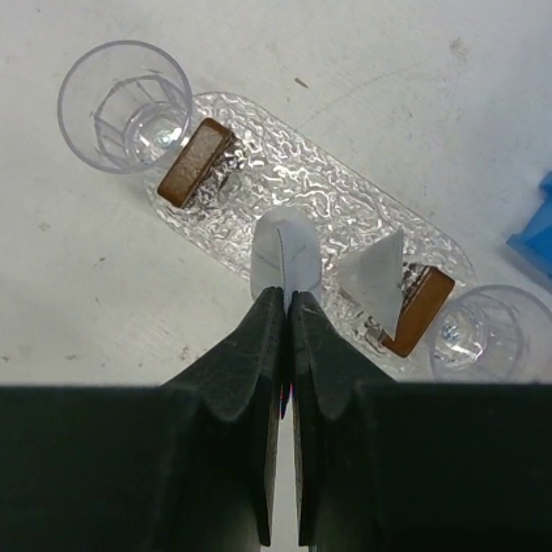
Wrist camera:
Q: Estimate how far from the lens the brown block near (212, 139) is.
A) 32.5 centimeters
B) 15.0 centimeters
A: A) 32.5 centimeters
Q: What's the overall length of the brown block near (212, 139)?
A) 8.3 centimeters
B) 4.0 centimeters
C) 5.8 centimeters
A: C) 5.8 centimeters
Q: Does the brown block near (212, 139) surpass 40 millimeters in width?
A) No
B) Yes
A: A) No
